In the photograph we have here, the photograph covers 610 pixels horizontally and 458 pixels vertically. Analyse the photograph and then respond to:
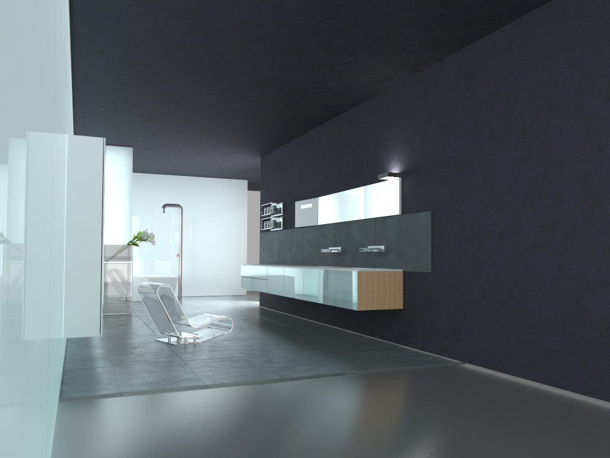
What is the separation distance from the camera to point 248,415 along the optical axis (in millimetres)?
4209

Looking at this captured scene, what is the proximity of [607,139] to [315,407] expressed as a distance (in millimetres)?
3445

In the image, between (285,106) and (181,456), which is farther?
(285,106)

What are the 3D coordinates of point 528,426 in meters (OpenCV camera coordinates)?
(1.69, 1.40, 3.99)

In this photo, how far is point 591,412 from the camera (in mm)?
4360

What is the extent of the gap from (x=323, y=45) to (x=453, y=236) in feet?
9.18

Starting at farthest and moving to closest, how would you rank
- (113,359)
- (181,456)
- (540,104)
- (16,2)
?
(113,359), (540,104), (181,456), (16,2)

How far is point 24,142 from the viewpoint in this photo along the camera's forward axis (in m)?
1.37

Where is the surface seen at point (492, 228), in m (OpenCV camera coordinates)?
(2.10, -0.14, 5.89)

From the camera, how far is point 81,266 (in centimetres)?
580

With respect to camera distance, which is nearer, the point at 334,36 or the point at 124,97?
the point at 334,36

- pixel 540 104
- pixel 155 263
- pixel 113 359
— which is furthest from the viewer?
pixel 155 263

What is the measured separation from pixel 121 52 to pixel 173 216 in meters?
10.0

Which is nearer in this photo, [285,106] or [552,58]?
[552,58]

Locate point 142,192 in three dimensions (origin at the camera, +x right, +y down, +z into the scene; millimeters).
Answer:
(-4942, -1461, 16020)

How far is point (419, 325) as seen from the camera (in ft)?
23.3

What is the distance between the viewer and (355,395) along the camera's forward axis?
4.84m

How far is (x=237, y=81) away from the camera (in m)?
7.66

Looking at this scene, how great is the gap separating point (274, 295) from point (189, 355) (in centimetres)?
571

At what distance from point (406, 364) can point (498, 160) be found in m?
2.54

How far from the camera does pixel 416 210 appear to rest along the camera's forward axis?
23.7 feet

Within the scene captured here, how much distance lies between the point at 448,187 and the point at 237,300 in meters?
9.76

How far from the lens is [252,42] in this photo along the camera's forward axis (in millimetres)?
6252
